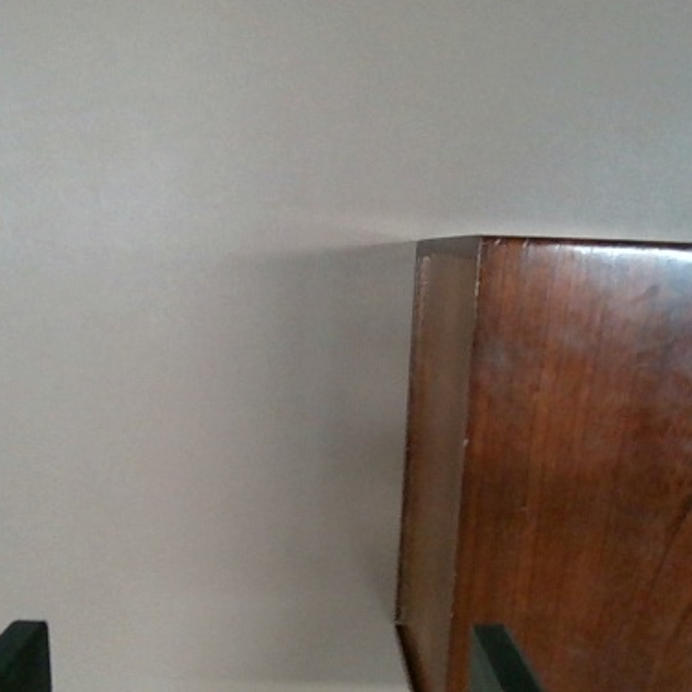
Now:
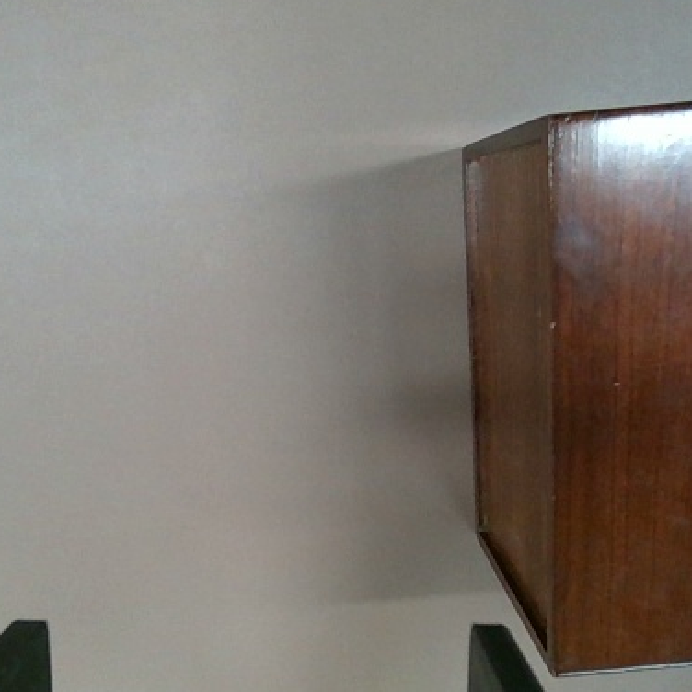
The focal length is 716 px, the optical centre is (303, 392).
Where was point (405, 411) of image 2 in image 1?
[335, 493]
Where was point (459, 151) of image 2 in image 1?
[413, 244]
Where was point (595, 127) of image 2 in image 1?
[524, 254]
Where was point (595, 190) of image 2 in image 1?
[519, 314]
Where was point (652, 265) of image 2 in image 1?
[570, 395]
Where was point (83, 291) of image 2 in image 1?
[24, 334]
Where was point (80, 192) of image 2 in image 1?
[32, 235]
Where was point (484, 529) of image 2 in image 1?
[401, 622]
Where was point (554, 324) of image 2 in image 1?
[468, 442]
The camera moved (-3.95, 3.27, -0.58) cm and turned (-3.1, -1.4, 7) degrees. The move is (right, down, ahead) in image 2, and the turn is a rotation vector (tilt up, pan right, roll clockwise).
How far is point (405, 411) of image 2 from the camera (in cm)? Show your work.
Same point in image 1: (335, 493)
Lens distortion: small
Corrected for the turn = (335, 493) rotated by (3.1, 1.4, -7) degrees = (362, 448)
Disparity in x = 362 - 405 = -43 px
Pixels from centre = 362 - 303 = 59 px
Depth = (focal length * move right - pixels from centre * move ahead) / disparity = (716 * (-3.95) - 59 * (-0.58)) / (-43) = (-2828.2 - (-34.22)) / (-43) = -2793.98 / (-43) = 65.0 cm
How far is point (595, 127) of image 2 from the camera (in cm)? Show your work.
Same point in image 1: (524, 254)
Lens distortion: small
Corrected for the turn = (524, 254) rotated by (3.1, 1.4, -7) degrees = (525, 185)
Disparity in x = 525 - 595 = -70 px
Pixels from centre = 525 - 303 = 222 px
Depth = (focal length * move right - pixels from centre * move ahead) / disparity = (716 * (-3.95) - 222 * (-0.58)) / (-70) = (-2828.2 - (-128.76)) / (-70) = -2699.44 / (-70) = 38.6 cm
